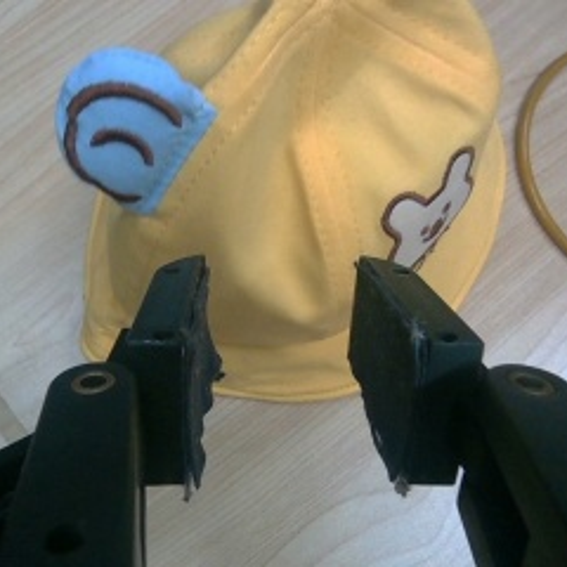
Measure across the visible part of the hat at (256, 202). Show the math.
True span ~ 20.2 cm
Edges: (95, 212), (501, 188)
Span in pixels = sqrt((501 - 95)**2 + (212 - 188)**2) = 407 px
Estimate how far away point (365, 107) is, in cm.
15.4
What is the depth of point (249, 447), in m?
0.23
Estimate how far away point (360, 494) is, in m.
0.22
